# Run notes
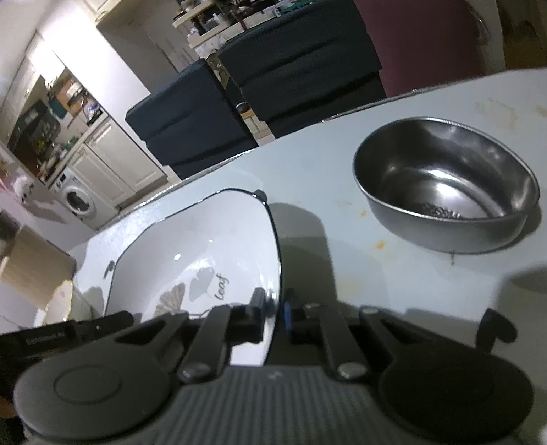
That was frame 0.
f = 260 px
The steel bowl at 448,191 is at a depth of 15.4cm.
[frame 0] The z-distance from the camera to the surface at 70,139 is 225.7cm.
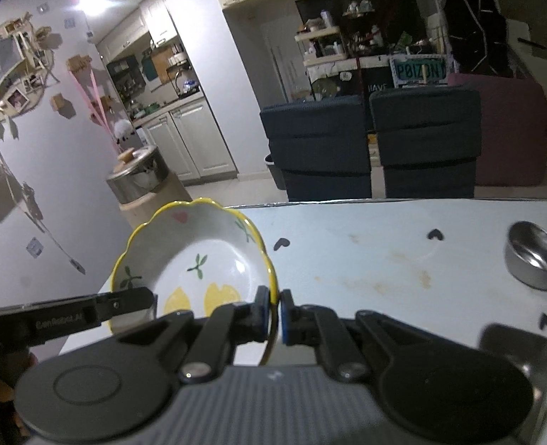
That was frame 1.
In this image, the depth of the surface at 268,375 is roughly 5.4cm.
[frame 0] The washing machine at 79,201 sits 222.0cm from the camera.
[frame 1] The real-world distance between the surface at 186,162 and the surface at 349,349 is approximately 270.1cm.
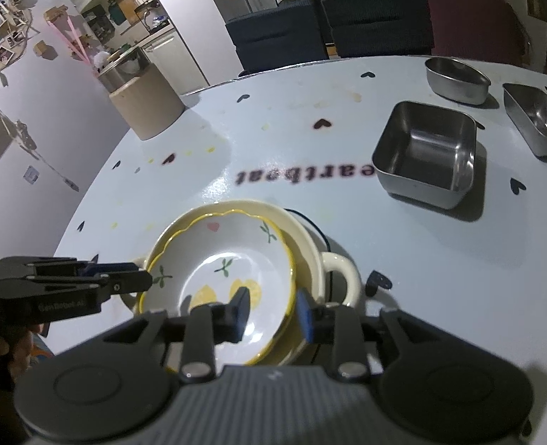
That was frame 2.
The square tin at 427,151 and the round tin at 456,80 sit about 14.0cm from each other.
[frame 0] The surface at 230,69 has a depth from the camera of 58.9cm.
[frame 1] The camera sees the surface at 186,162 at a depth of 252.5cm.
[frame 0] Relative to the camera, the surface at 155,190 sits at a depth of 231.9cm.
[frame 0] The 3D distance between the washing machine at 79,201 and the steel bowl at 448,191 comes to 299.1cm.
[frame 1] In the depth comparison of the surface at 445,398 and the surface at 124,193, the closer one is the surface at 445,398.
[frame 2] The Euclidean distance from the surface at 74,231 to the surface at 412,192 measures 65.8cm.
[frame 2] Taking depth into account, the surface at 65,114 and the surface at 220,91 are 73.5cm apart.
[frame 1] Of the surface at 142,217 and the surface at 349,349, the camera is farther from the surface at 142,217.
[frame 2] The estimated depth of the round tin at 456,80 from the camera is 26.7cm.
